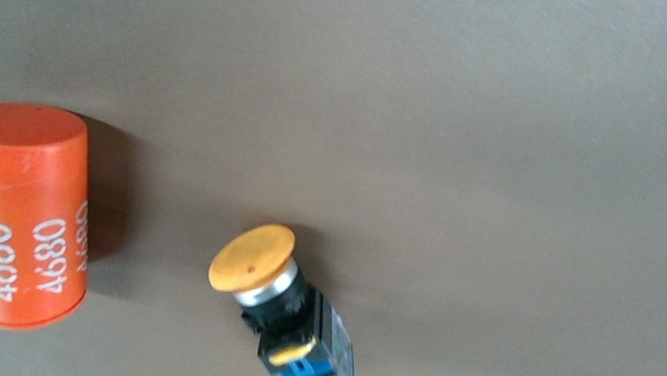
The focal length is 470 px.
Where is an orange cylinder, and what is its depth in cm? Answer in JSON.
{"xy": [16, 156], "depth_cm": 15.9}
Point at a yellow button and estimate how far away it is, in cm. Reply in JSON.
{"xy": [255, 258], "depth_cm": 18.8}
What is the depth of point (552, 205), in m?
0.19
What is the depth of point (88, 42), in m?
0.18
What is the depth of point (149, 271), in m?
0.22
